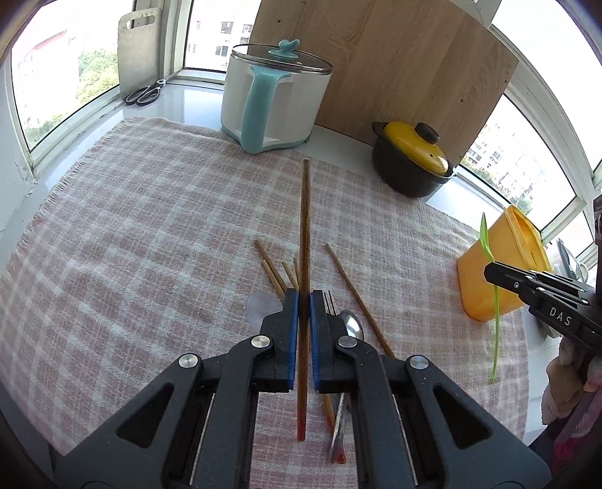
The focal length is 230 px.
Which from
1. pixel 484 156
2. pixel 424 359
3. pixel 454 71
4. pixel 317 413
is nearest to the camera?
pixel 424 359

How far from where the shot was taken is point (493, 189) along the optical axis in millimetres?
594

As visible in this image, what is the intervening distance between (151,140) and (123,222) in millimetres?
172

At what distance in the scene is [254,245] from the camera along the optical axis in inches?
10.03

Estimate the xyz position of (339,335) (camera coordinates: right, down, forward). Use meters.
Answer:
(0.015, 0.039, 0.085)

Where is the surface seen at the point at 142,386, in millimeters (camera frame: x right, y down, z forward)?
(-141, 132, 137)

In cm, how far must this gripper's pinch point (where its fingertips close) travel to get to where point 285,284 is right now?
10.6

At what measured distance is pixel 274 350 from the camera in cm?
7.7

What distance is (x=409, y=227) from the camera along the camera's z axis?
1.148 feet

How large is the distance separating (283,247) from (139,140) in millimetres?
313

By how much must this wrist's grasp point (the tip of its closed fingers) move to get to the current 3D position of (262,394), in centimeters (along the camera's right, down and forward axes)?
(-3.4, 10.5, 3.9)

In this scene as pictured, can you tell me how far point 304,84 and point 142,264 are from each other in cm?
30.5

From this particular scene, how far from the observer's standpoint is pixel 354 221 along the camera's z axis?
32.0 centimetres

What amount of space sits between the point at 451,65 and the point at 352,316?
1.667 feet

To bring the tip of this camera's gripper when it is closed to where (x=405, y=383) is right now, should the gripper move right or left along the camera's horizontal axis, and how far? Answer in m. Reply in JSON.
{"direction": "right", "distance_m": 0.035}

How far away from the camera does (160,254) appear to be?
214mm

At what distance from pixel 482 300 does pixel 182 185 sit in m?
0.45

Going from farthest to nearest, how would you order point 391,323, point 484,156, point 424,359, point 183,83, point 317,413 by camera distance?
point 484,156 > point 183,83 > point 391,323 > point 317,413 > point 424,359

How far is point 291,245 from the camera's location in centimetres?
26.8

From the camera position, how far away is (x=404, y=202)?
0.38 metres

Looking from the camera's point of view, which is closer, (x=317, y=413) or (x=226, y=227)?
(x=317, y=413)

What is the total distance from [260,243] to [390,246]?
180 mm

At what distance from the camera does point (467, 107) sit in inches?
13.95

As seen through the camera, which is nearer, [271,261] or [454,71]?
[271,261]

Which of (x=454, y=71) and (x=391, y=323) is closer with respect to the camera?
(x=391, y=323)

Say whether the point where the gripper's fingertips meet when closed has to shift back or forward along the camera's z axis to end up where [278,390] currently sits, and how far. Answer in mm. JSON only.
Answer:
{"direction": "back", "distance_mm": 64}

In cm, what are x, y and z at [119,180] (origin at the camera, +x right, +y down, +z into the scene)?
(-25.9, -8.1, 24.7)
